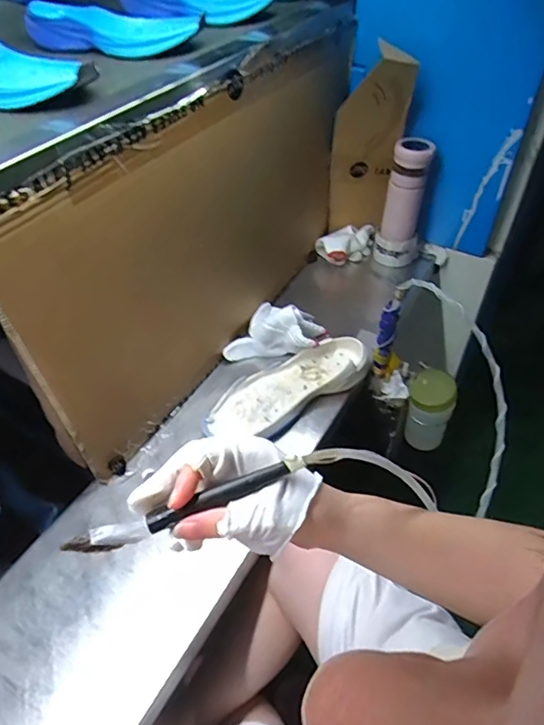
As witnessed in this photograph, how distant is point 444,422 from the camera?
0.835m

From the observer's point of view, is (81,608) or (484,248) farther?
(484,248)

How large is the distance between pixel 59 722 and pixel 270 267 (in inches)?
28.99

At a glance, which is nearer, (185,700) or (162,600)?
(162,600)

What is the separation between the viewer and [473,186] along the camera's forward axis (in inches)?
37.57

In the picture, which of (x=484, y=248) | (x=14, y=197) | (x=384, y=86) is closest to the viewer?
(x=14, y=197)

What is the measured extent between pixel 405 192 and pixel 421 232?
0.110m

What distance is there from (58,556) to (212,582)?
7.82 inches

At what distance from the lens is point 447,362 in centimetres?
118.3

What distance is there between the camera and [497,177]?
0.916 m

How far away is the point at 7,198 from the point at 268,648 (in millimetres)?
599

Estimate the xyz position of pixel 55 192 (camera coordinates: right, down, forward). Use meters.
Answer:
(-0.200, -0.157, 0.465)

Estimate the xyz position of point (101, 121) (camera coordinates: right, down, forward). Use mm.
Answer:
(-164, -232, 485)

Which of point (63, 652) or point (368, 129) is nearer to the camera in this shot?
point (63, 652)

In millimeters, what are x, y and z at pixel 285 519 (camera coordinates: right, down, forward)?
(9, 103, 328)

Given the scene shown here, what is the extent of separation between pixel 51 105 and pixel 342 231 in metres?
0.652

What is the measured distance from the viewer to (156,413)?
73.4 cm

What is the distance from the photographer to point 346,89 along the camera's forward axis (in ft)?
3.034

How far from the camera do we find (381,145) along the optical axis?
0.918 metres

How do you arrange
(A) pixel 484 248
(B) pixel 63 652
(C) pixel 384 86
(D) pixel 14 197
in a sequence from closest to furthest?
(D) pixel 14 197 < (B) pixel 63 652 < (C) pixel 384 86 < (A) pixel 484 248

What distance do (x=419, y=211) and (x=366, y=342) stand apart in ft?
1.017

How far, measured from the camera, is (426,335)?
1136 millimetres

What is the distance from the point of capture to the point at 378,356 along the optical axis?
0.803 meters
